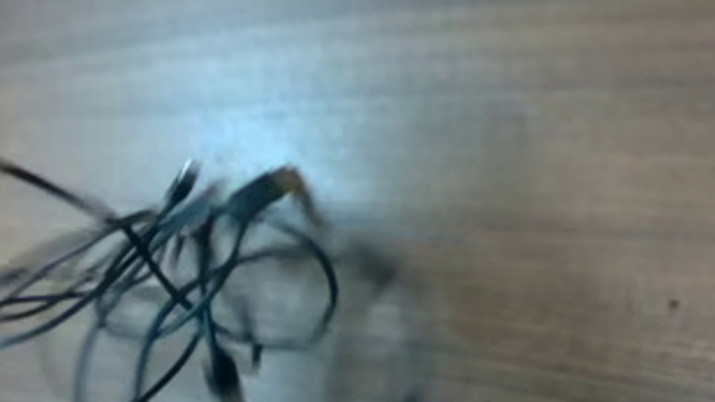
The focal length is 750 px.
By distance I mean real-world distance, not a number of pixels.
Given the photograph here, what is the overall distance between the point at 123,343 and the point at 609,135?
0.269 meters

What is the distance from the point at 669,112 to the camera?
0.299 meters

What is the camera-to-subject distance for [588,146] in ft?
1.020

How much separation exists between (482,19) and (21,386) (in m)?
0.330

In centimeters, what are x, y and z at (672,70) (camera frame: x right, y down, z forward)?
(12.5, -5.2, 30.1)

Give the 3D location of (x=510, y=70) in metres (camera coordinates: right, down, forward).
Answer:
(0.066, -0.057, 0.329)

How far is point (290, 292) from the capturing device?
1.189 ft

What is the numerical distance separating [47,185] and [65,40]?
9.0 cm

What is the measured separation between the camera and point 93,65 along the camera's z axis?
0.440 m

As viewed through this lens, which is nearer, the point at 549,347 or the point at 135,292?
the point at 549,347

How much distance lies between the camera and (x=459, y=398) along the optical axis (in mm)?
321

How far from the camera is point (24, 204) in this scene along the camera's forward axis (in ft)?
1.479

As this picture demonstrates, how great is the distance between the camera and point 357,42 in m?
0.364

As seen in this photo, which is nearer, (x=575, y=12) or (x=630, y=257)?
(x=630, y=257)

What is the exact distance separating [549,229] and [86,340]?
0.261 m

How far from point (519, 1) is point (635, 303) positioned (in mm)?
138

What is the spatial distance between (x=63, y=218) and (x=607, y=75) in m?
0.308

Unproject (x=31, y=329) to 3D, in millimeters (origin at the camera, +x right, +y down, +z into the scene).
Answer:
(-192, 76, 435)

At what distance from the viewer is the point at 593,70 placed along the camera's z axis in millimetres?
314

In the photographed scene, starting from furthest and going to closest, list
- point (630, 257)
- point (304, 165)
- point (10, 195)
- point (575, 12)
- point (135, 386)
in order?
point (10, 195) > point (135, 386) > point (304, 165) > point (575, 12) > point (630, 257)

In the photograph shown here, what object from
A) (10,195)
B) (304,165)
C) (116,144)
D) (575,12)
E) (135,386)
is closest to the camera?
(575,12)

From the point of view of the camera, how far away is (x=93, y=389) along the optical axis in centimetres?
40.9

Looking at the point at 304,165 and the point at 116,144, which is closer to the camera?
the point at 304,165
